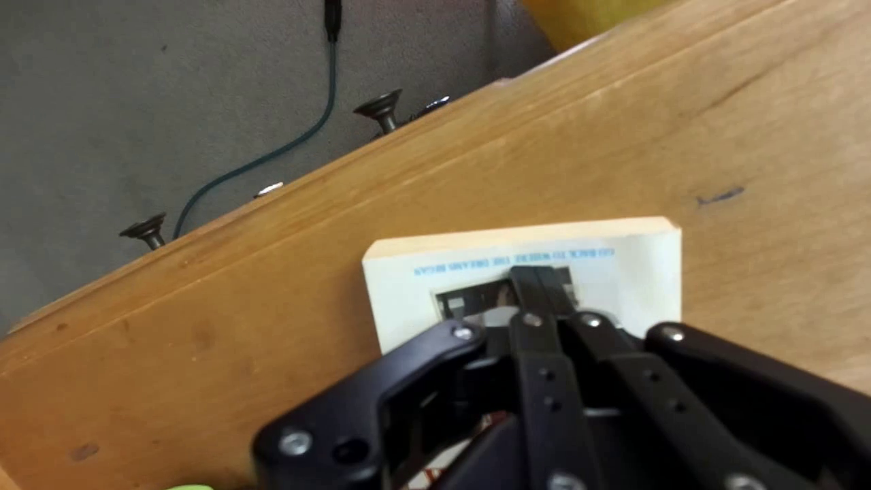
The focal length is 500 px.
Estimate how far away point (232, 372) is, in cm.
22.6
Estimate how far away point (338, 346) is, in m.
0.21
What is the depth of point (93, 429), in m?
0.25
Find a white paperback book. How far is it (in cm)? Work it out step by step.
Pixel: (437, 274)
Edge pixels: (368, 293), (680, 274)
Span in the image = √((680 - 368)² + (293 - 274)²) = 313 px
Real span ≈ 10.6 cm
Distance = focal length · real span / span in the image = 500 · 10.6 / 313 = 16.9 cm
